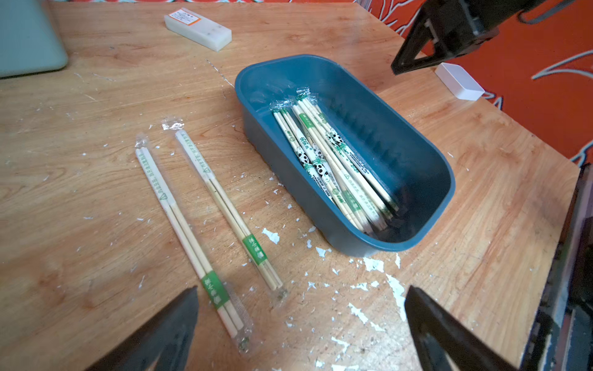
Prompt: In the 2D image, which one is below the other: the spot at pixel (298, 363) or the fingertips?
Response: The spot at pixel (298, 363)

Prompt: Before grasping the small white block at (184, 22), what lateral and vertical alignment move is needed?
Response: Left 0.192 m and up 0.151 m

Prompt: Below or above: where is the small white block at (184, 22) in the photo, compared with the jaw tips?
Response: Above

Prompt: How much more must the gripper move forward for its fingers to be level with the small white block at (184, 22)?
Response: 0.358 m

